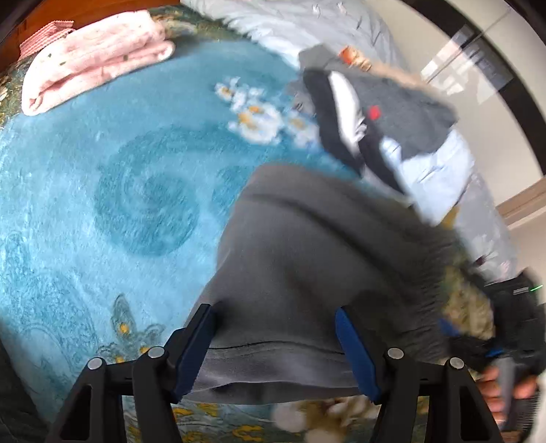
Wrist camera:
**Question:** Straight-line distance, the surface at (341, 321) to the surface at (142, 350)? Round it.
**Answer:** 6 inches

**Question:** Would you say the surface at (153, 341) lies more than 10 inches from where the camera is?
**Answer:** no

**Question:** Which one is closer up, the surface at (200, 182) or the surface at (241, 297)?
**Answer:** the surface at (241, 297)

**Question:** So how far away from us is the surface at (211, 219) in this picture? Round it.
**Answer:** 9 inches

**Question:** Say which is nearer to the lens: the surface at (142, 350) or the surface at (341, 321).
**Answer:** the surface at (341, 321)

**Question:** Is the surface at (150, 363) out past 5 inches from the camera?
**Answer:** no

